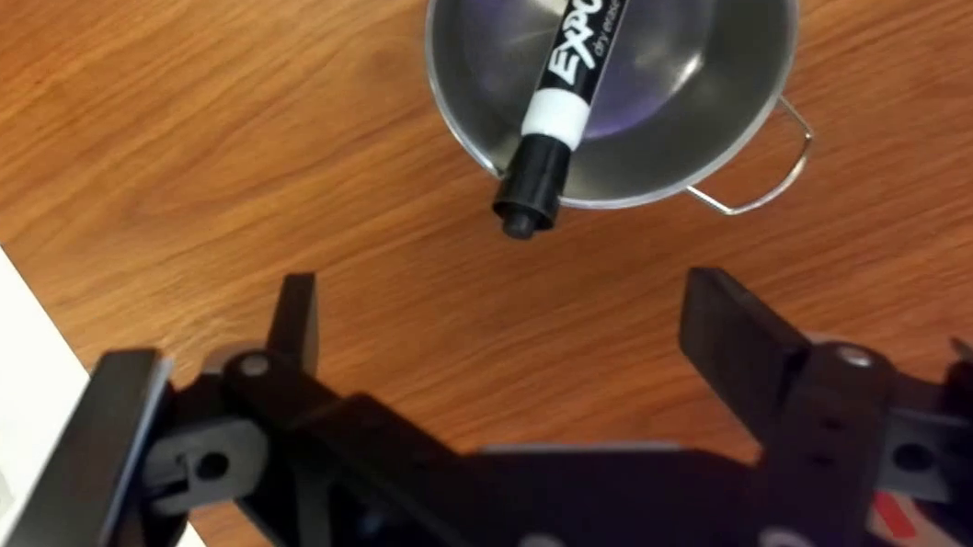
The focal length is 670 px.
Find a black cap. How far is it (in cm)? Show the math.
Pixel: (526, 203)
Edges: (516, 238), (546, 135)
Size in pixels = sqrt((546 - 516)^2 + (238 - 135)^2) = 107 px
Physical size ≈ 3.1 cm
Depth = focal length * physical size / size in pixels = 670 * 3.1 / 107 = 19.4 cm
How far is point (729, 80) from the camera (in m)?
0.214
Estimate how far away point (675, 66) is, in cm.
24.3
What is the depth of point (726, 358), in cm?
14.3
